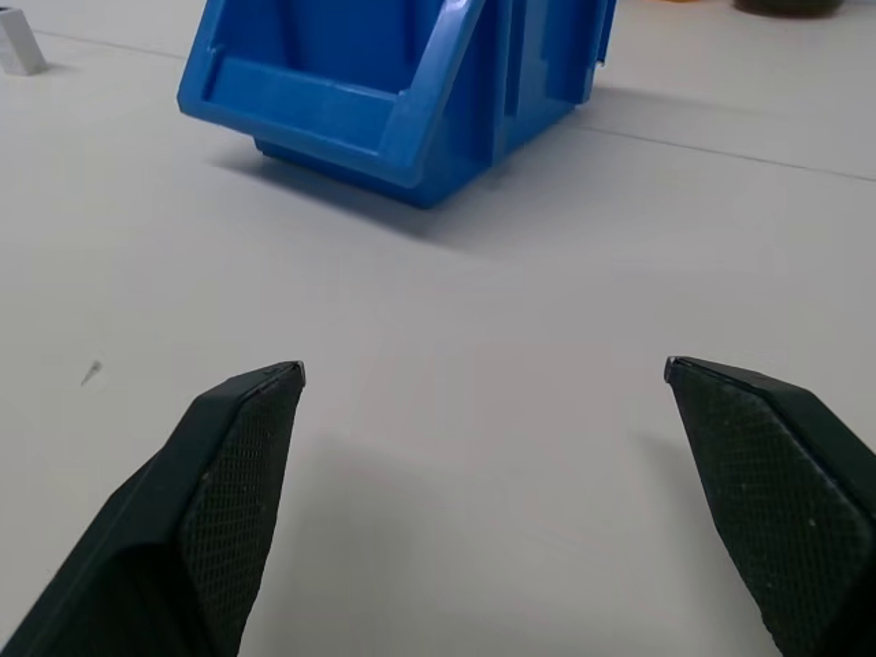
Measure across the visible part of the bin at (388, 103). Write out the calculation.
Physical span ≈ 17.2 cm
Opposite edges: (179, 103), (581, 103)
Span in the image = 581 - 179 = 402 px
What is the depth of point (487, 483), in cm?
11.5
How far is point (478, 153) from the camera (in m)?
0.202
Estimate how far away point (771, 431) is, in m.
0.071
